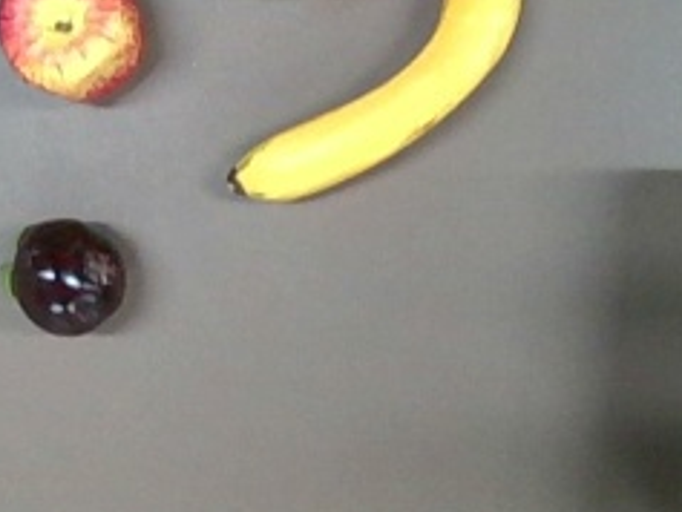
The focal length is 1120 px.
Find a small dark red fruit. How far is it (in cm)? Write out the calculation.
Location: (67, 274)
Opposite edges: (10, 277), (125, 277)
Apparent size = 125 - 10 = 115 px
Real size ≈ 5.9 cm
Distance from the camera = focal length * real size / apparent size = 1120 * 5.9 / 115 = 57.5 cm
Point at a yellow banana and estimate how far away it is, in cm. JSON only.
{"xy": [335, 145], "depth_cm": 56.3}
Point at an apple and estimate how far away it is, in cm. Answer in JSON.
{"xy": [67, 7], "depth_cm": 53.9}
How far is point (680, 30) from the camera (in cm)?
57.6
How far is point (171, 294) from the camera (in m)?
0.614
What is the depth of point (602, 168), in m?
0.586
